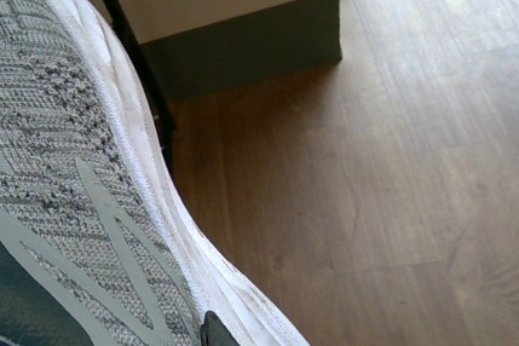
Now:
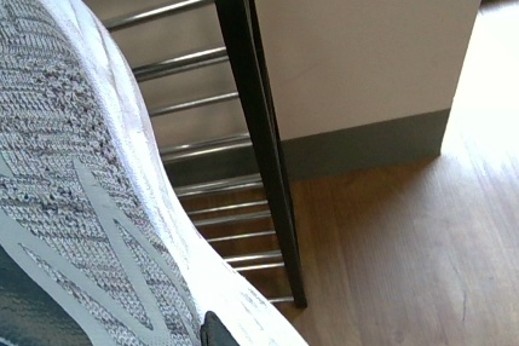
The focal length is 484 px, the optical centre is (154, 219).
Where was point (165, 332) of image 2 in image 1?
moved
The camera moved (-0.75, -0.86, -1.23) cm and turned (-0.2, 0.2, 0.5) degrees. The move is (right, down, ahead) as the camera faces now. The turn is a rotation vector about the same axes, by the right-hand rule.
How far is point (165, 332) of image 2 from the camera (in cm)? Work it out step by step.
In image 1: it moved, so can't triangulate
Depth by eye ≈ 7.5 cm
